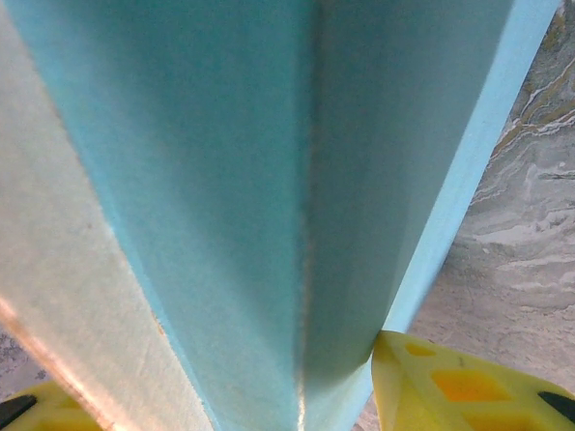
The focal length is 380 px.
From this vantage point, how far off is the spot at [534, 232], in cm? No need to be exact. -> I'd say 15cm.
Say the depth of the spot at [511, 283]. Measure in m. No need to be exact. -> Roughly 0.17m from the viewpoint.
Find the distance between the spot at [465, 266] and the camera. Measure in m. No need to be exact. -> 0.18m.
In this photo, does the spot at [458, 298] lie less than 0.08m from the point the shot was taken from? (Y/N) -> N
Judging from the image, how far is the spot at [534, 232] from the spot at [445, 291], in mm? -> Just about 66mm.
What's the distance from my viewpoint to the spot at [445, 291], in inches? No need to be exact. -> That's 8in.
